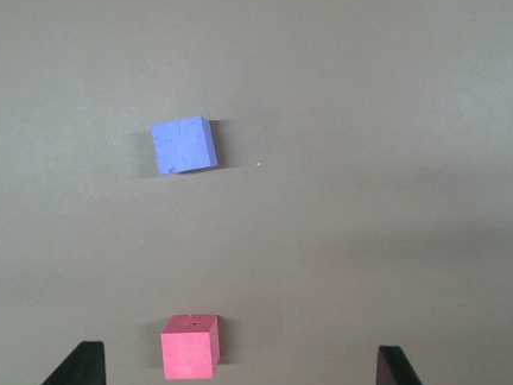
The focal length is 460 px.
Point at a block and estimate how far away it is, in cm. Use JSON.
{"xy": [189, 335], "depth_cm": 55.2}
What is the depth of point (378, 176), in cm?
58.5
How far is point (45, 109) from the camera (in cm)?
58.9
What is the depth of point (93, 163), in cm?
59.4
